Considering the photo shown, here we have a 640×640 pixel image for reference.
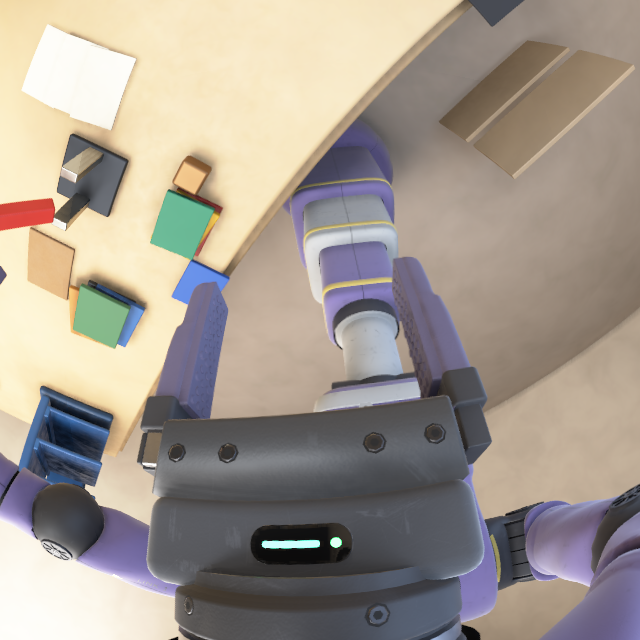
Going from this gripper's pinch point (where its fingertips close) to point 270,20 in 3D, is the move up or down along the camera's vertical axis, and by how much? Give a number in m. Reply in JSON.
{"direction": "up", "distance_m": 0.400}

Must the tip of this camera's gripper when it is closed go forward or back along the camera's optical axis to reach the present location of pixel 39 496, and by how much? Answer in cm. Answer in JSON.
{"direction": "forward", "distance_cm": 7.4}

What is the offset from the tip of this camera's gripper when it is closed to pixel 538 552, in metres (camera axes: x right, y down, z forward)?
(0.211, 0.233, 0.075)

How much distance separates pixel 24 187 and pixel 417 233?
1.44 metres

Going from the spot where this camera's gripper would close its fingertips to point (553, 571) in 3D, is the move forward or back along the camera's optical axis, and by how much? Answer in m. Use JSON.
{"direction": "forward", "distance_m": 0.048}

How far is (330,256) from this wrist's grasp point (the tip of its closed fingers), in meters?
0.52

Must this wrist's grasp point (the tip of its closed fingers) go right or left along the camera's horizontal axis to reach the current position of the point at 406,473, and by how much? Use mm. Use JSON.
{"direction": "right", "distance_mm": 23}

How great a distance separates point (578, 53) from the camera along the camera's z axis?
20.04 inches

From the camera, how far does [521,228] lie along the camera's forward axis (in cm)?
139.8

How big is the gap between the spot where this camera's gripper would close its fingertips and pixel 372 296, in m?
0.44

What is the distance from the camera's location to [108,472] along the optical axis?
210.3 cm

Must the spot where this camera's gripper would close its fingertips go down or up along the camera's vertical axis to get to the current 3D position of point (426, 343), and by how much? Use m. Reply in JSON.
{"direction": "down", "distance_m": 0.021}

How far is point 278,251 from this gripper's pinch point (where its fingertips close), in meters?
1.38

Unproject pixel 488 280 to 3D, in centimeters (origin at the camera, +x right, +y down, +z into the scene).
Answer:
(93.8, -22.0, 165.3)

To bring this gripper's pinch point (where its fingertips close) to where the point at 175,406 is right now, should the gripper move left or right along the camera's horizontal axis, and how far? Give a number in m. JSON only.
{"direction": "left", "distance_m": 0.036}

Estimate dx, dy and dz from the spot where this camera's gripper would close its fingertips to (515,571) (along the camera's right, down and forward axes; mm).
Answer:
(228, 301, 119)

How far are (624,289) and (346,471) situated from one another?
290.3 centimetres

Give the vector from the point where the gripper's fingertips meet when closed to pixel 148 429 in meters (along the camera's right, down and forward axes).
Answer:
(-0.042, 0.045, -0.050)

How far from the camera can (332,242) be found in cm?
65.1

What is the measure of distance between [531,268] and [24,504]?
2.11m
